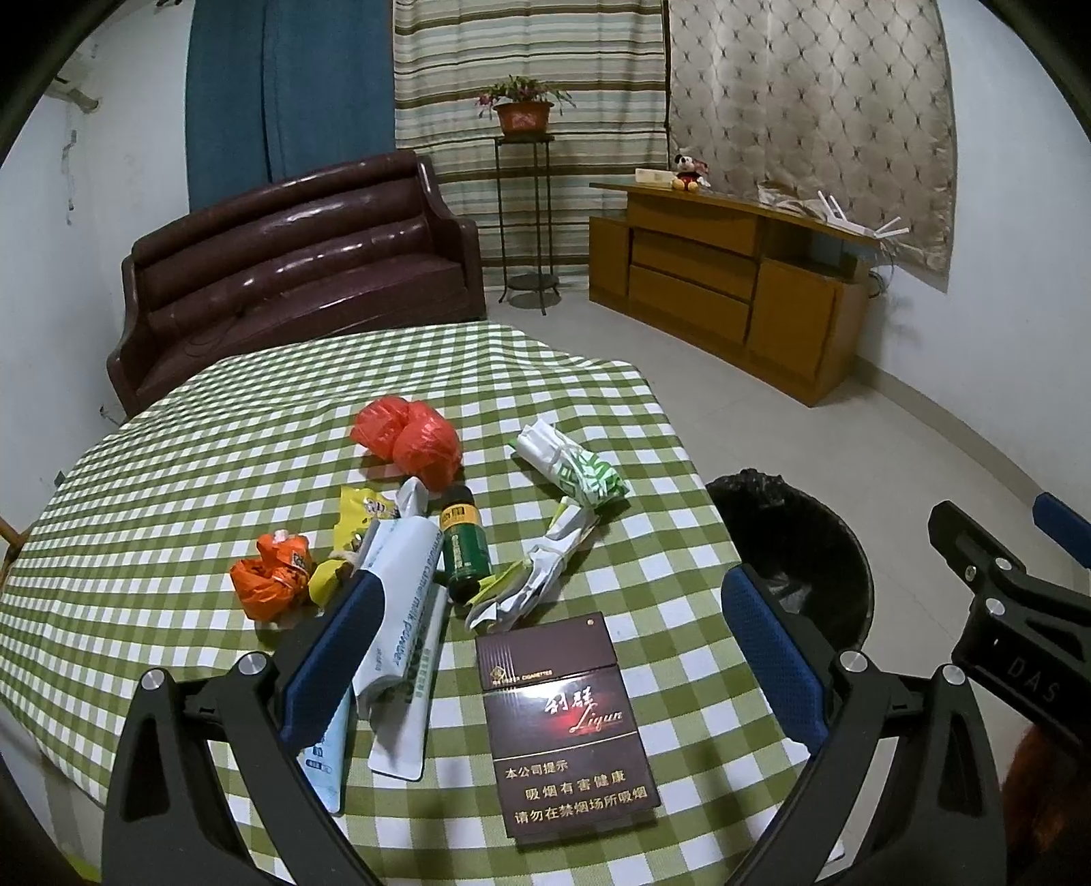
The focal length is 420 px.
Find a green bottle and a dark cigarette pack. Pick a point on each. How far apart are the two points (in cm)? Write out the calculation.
Green bottle: pixel (468, 564), depth: about 18.6 cm
Dark cigarette pack: pixel (570, 761), depth: about 11.8 cm
Difference in the image plane: about 7.2 cm
Depth difference = 18.6 - 11.8 = 6.8 cm
Distance = sqrt(difference in the image plane^2 + depth difference^2) = sqrt(7.2^2 + 6.8^2) = 9.9 cm
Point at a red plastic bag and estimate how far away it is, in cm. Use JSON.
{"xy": [380, 420], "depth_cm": 26.2}
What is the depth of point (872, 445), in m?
1.194
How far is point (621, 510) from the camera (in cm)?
23.3
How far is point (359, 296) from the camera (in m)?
1.576
